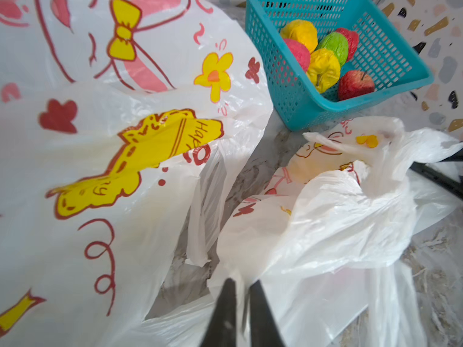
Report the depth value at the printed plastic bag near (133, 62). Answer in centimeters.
11.8 centimeters.
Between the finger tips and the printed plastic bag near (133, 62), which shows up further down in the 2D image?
The finger tips.
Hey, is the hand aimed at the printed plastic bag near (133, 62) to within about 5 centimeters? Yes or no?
No.
